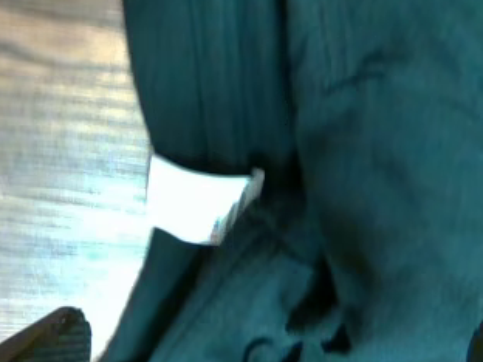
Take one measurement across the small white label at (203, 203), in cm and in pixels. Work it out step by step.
Actual size ≈ 3.0 cm
Opposite edges: (148, 195), (243, 209)
Size in the image = √((243 − 148)² + (209 − 195)²) = 96 px
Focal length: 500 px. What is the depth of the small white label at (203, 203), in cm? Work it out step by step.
Distance = focal length × actual size / size in the image = 500 × 3.0 / 96 = 15.6 cm
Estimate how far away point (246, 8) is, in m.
0.13
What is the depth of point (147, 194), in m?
0.16
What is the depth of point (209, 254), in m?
0.17
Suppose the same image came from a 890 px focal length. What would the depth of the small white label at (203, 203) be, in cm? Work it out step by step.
Distance = focal length × actual size / size in the image = 890 × 3.0 / 96 = 27.8 cm
